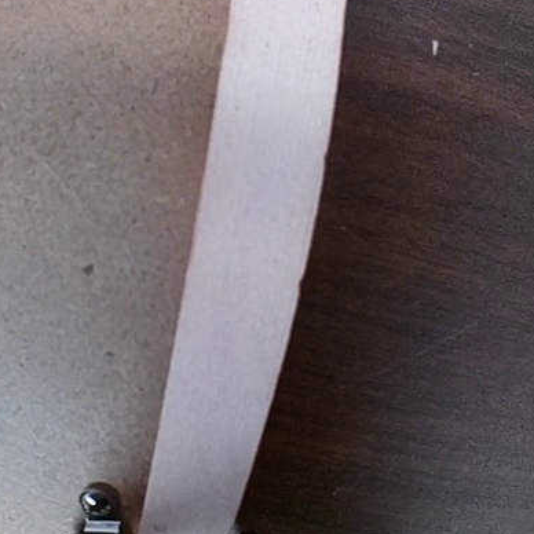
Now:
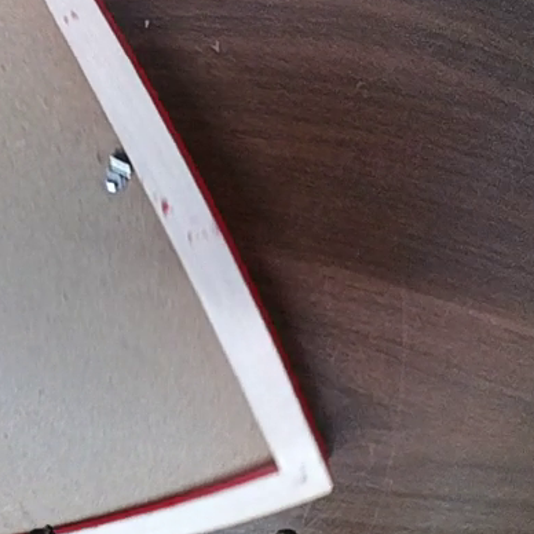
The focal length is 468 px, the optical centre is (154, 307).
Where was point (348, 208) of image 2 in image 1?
out of view
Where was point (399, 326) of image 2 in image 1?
out of view
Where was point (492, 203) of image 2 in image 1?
out of view
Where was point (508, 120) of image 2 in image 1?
out of view
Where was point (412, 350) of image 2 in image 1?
out of view
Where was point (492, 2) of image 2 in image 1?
out of view
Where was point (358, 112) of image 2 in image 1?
out of view
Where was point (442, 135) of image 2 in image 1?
out of view
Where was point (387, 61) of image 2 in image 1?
out of view
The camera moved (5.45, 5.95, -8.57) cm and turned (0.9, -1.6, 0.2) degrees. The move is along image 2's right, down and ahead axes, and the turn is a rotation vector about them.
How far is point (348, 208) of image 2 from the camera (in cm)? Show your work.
In image 1: out of view, so can't triangulate
Depth ≈ 15.0 cm
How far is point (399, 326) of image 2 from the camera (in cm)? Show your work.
In image 1: out of view, so can't triangulate
Depth ≈ 15.3 cm
